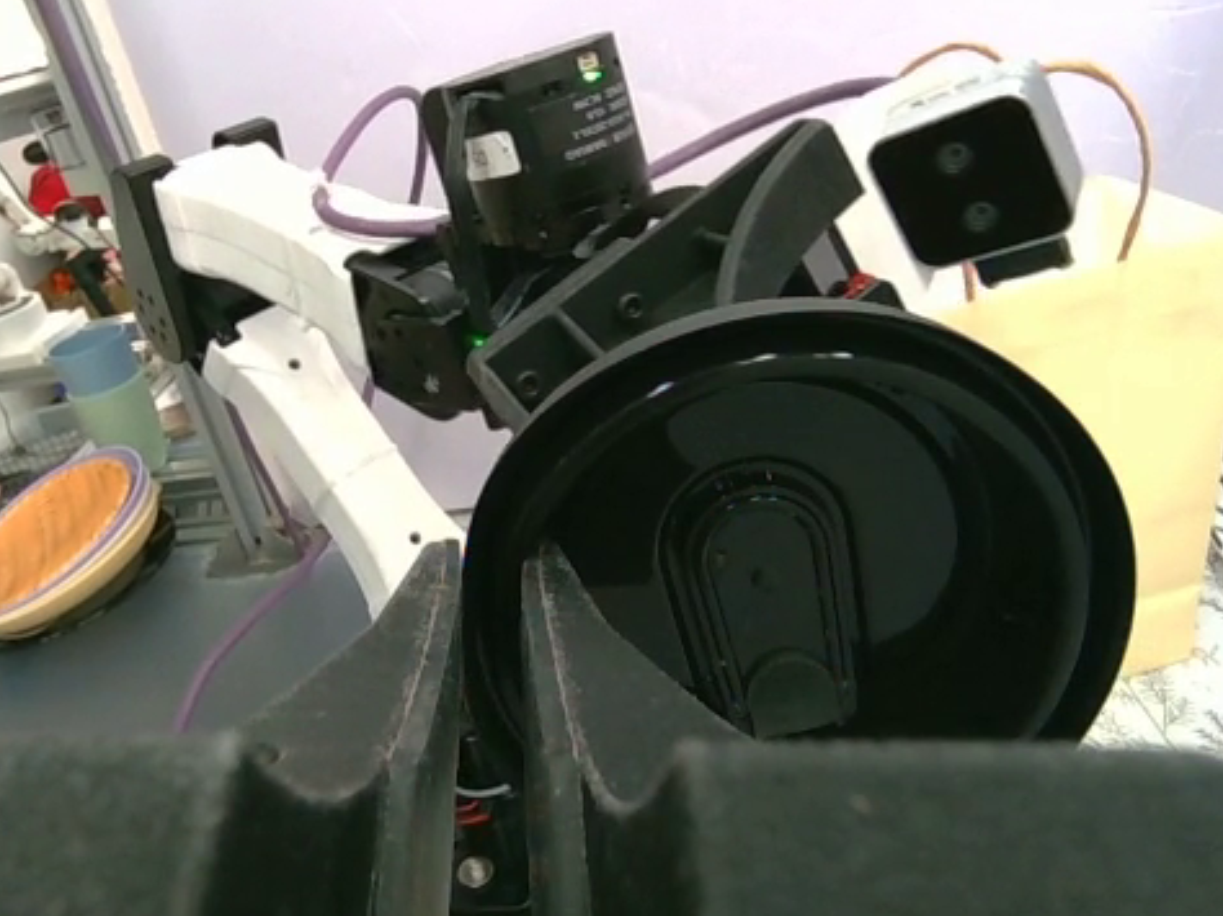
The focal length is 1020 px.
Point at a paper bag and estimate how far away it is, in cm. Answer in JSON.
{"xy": [1136, 339], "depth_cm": 49.8}
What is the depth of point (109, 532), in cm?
83.1
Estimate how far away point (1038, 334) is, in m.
0.492
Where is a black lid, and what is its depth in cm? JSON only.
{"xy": [826, 507], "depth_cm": 14.4}
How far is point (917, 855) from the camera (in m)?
0.032
